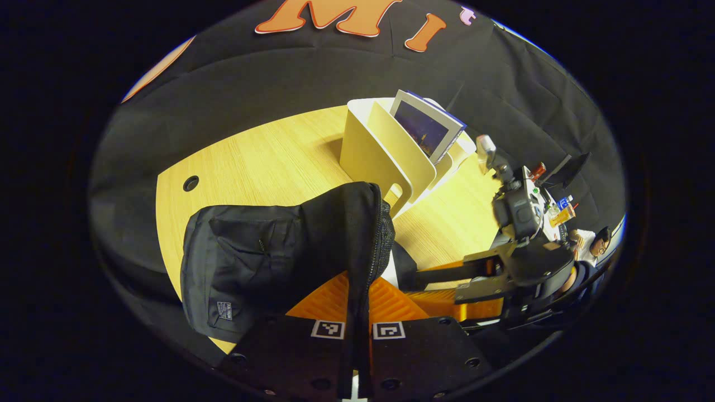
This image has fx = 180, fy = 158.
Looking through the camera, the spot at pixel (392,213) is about 14.2 inches away.
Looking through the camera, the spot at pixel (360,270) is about 4.9 inches away.
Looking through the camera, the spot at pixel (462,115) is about 29.2 inches away.
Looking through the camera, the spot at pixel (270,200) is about 13.8 inches away.
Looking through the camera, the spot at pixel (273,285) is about 9.4 inches away.
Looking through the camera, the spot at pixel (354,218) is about 5.9 inches away.
